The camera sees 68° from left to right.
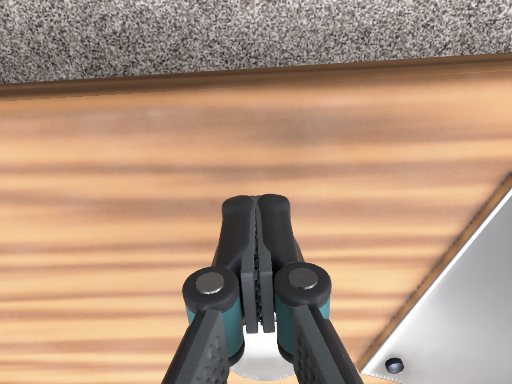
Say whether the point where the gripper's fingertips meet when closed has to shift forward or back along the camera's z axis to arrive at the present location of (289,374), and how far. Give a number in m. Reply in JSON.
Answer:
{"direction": "forward", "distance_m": 0.121}

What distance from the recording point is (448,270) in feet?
0.712

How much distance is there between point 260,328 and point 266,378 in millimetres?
50

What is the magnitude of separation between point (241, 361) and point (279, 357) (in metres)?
0.025

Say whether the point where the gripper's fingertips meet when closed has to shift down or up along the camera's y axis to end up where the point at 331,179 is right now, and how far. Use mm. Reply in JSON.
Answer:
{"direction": "up", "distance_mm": 25}

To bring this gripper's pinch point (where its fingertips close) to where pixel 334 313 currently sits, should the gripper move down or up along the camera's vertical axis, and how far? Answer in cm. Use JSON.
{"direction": "down", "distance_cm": 6.1}

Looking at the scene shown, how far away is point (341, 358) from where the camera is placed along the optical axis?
3.11 inches

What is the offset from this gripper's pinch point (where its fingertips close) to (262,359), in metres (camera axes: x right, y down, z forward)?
(0.004, 0.092, 0.113)

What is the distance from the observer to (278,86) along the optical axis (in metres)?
0.178

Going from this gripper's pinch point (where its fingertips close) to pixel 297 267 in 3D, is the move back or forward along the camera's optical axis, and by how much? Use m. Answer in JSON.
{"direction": "back", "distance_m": 0.032}

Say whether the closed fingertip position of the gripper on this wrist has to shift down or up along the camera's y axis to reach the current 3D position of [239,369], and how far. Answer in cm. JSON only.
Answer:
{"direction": "down", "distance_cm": 10.1}

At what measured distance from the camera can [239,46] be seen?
87.2 centimetres

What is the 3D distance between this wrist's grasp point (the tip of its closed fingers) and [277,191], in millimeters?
68

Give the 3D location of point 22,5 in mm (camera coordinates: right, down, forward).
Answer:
(-512, -409, 829)

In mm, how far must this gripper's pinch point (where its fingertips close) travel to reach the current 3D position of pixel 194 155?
73

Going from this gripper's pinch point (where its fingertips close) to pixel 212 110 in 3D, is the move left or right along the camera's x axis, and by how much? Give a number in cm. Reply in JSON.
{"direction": "left", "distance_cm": 2.1}

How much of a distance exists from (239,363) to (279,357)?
27 mm

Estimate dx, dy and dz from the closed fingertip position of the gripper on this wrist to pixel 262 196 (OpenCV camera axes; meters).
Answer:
(0.002, -0.017, 0.002)

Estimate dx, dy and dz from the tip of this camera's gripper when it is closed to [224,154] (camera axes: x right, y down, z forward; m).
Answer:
(-0.016, -0.037, 0.054)

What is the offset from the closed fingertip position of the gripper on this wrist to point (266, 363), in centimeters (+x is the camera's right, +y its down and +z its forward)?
(0.6, 9.5, 11.5)
